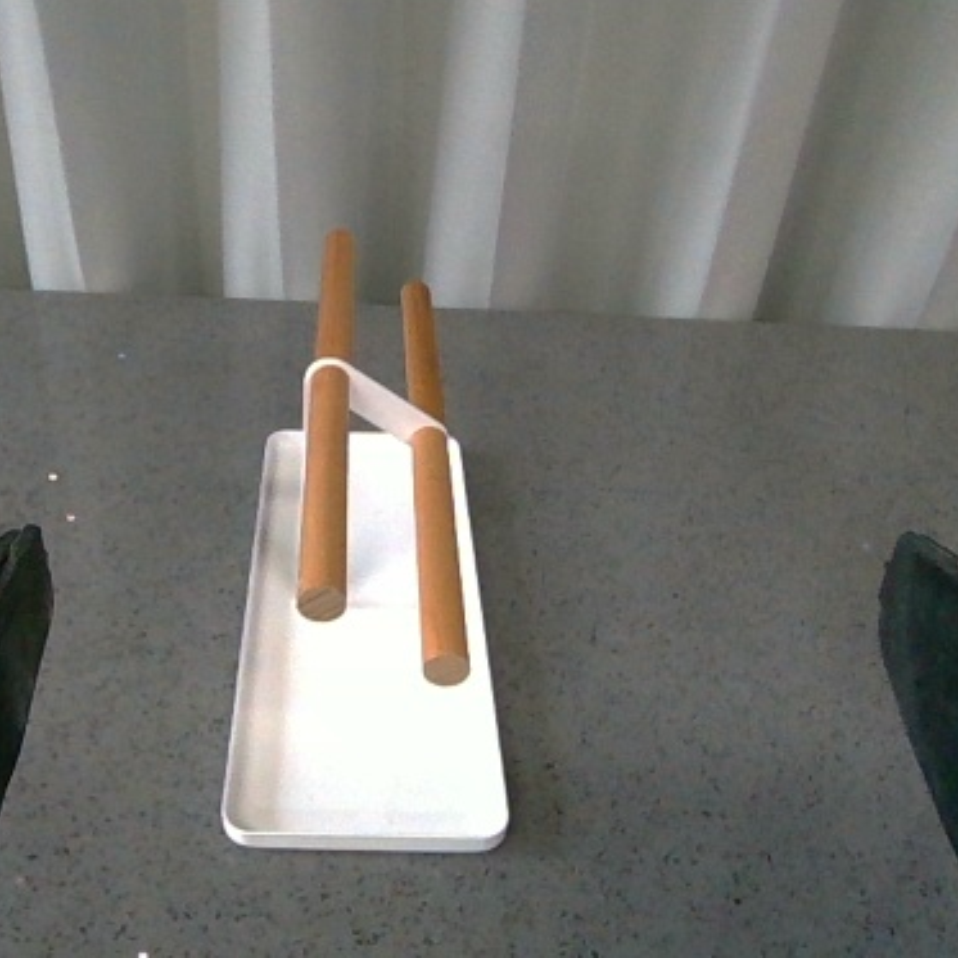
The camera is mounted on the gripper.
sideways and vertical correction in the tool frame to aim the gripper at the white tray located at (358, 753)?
left: 1.0 cm, down: 26.7 cm
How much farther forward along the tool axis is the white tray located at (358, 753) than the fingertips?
19.3 cm
